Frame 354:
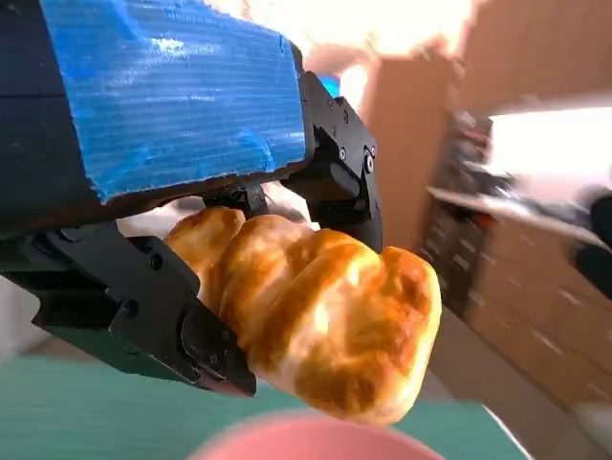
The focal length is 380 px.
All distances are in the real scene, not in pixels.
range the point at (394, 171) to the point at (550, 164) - 5.4 feet
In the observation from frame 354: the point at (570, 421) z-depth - 5.6 feet
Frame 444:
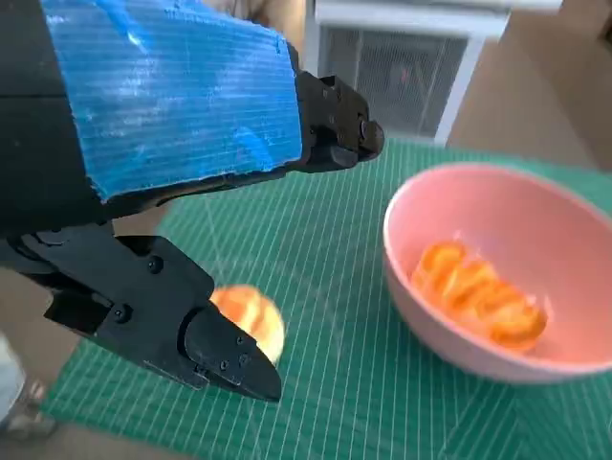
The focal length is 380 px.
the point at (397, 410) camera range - 0.9 feet
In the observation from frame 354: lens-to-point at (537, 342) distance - 6.5 feet
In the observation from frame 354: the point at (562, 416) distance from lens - 5.7 feet
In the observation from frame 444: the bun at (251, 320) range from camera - 0.9 feet
